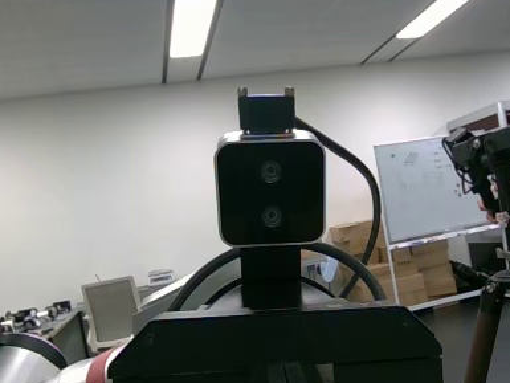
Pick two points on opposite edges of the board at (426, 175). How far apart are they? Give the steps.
Actual size ≈ 89.1 cm
Opposite edges: (420, 139), (437, 233)
Size in the image = √((437 - 420)² + (233 - 139)²) = 96 px
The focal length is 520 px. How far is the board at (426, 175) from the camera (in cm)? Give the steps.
Depth = focal length · actual size / size in the image = 520 · 89.1 / 96 = 482.6 cm
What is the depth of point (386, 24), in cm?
469.3
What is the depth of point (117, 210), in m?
4.88
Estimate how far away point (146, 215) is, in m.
4.93
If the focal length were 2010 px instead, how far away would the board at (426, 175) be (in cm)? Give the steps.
Depth = focal length · actual size / size in the image = 2010 · 89.1 / 96 = 1865.5 cm
